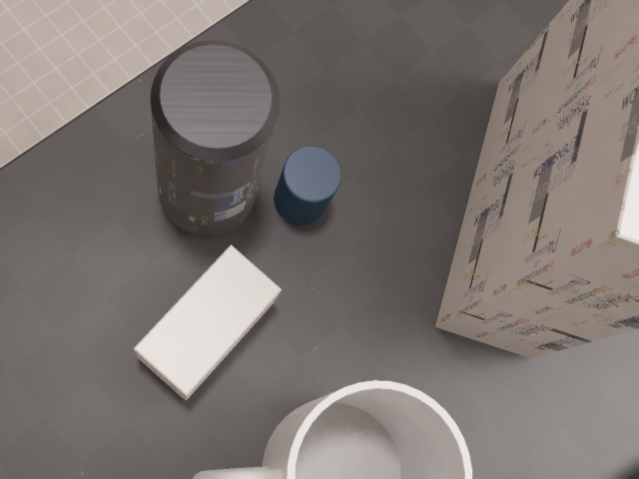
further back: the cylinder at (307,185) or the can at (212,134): The cylinder.
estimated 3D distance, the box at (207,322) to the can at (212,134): 112 millimeters.
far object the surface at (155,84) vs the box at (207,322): The box at (207,322).
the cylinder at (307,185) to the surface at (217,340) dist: 90 millimeters.
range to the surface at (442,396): 475 millimeters.
